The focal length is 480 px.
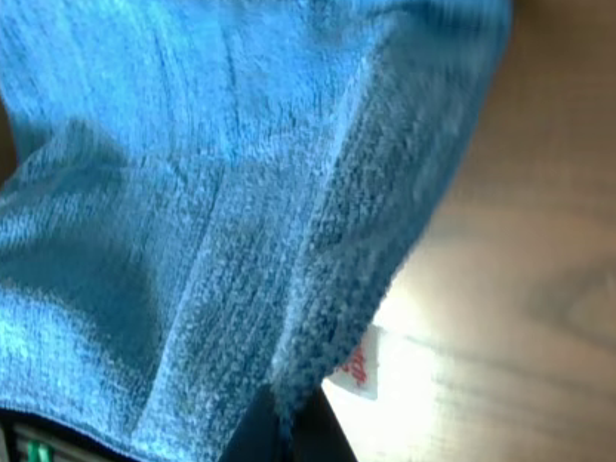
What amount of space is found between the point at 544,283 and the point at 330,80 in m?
0.13

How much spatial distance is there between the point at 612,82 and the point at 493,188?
5.8 cm

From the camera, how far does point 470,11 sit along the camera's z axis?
0.20 meters

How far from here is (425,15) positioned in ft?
0.66

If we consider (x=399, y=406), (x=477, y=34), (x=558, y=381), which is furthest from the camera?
(x=399, y=406)

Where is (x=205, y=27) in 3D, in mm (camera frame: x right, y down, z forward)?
(-52, -102, 239)

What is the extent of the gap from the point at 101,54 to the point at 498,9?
0.679 ft

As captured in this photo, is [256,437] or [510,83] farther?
[510,83]

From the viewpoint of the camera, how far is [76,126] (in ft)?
0.96

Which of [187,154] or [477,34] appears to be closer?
[477,34]

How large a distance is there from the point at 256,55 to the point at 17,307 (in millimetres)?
166

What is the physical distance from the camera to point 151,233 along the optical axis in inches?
9.73

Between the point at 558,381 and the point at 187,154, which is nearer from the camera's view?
the point at 558,381

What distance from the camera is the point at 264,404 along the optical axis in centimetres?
8.3

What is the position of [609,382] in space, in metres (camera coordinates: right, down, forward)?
(0.134, 0.068, 0.218)

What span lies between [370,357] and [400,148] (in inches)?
5.82

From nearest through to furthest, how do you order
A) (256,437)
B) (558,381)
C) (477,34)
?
(256,437)
(477,34)
(558,381)

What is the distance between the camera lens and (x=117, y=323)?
218 millimetres

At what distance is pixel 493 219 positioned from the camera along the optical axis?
22.0 centimetres

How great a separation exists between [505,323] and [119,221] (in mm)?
202

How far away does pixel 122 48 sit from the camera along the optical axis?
0.26 m

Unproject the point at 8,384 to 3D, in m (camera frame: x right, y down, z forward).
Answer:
(-0.142, 0.073, 0.217)

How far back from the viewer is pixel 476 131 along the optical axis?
0.705 feet
